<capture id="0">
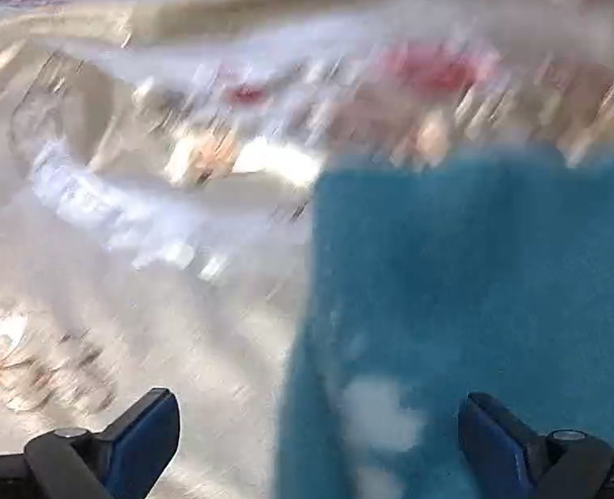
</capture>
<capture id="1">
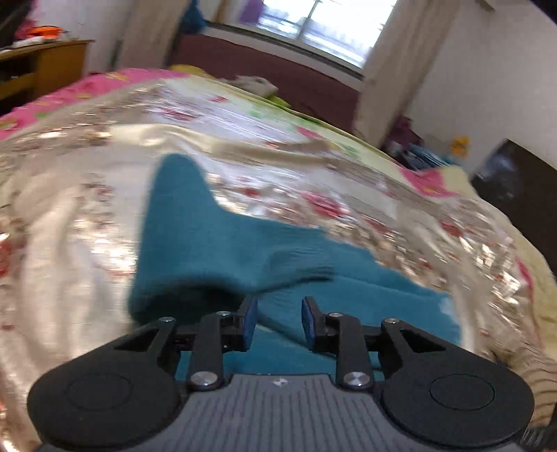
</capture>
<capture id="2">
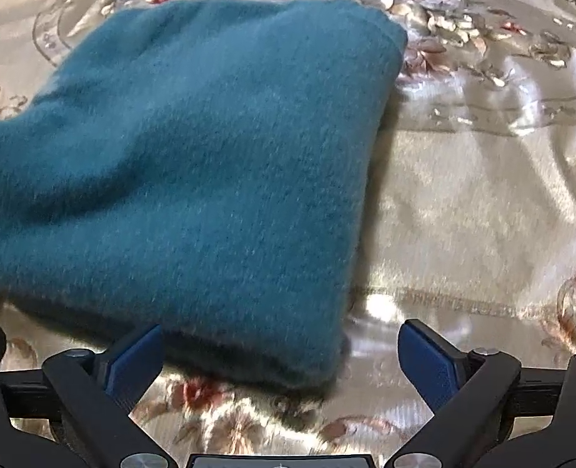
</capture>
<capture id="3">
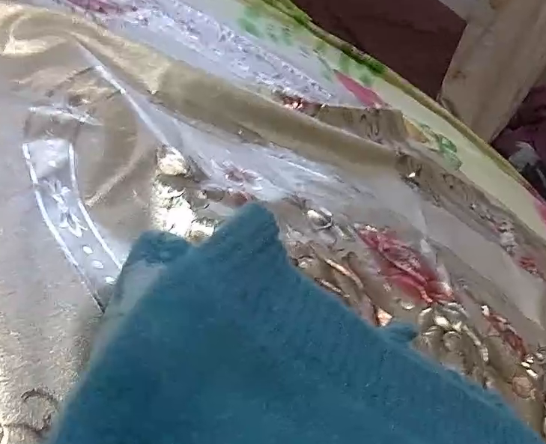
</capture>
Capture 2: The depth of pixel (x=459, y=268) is 24.4 cm.
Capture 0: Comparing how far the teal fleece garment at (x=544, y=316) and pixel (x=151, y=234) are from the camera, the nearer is the teal fleece garment at (x=544, y=316).
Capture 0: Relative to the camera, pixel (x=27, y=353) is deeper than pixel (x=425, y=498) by 9.5 cm.
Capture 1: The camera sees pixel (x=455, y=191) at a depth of 100.0 cm.
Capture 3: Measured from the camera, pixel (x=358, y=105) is 81.4 cm away.
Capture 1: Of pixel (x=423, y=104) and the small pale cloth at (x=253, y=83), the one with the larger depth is pixel (x=423, y=104).
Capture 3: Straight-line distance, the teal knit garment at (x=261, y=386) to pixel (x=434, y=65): 191.8 cm.
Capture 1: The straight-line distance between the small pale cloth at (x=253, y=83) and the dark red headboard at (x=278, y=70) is 34.9 cm.
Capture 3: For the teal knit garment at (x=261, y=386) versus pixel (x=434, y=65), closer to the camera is the teal knit garment at (x=261, y=386).
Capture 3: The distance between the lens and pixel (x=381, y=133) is 76.1 cm.
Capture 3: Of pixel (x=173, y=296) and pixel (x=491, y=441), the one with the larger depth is pixel (x=491, y=441).
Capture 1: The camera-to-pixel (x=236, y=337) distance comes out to 9.7 cm.
